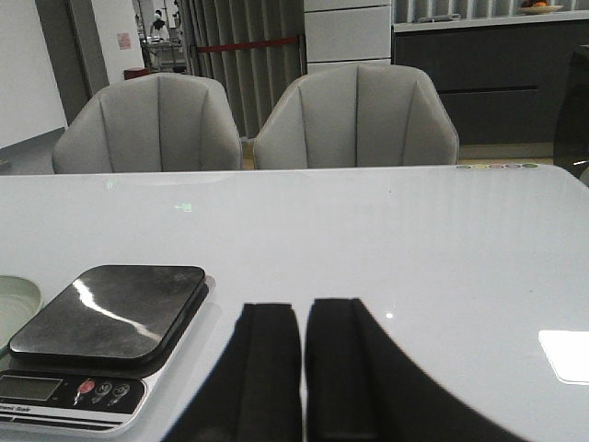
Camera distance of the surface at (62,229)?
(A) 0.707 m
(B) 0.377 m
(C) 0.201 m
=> A
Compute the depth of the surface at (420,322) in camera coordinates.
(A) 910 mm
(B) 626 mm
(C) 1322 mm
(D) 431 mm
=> D
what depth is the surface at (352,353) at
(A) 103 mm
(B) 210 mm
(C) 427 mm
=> A
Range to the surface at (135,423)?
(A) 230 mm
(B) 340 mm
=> B
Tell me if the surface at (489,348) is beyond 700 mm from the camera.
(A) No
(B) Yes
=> A
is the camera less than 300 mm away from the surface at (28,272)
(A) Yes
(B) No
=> B
